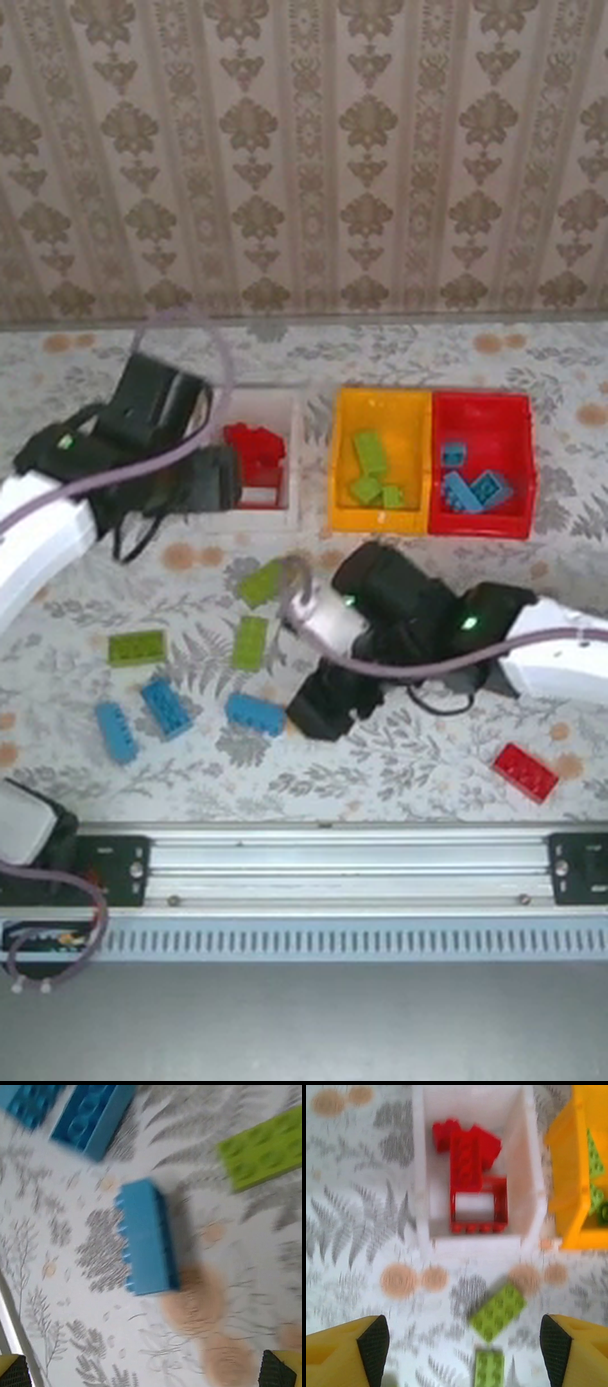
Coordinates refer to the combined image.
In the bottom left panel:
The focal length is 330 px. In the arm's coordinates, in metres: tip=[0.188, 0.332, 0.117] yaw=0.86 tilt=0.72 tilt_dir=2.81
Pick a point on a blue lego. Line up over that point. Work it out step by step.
Blue lego: pixel (147, 1248)
Spot straight below the gripper: (197, 1342)
Gap right in the image: about -0.020 m
Gap up in the image: about 0.050 m
Image right, in the arm's axes = (cos(yaw), sin(yaw)) = (cos(0.86), sin(0.86)) = (0.652, 0.758)
Image up, in the arm's axes = (-sin(yaw), cos(yaw)) = (-0.758, 0.652)
Move = gap right * image right + gap up * image up = -0.020 * (0.652, 0.758) + 0.050 * (-0.758, 0.652) = (-0.051, 0.017) m
Target = tip + move = (0.188, 0.332) + (-0.051, 0.017) = (0.137, 0.349) m
Length of the move = sqrt((-0.051)^2 + 0.017^2) = 0.054 m
Lined up already (within 0.02 m)? 0.054 >= 0.02, so no
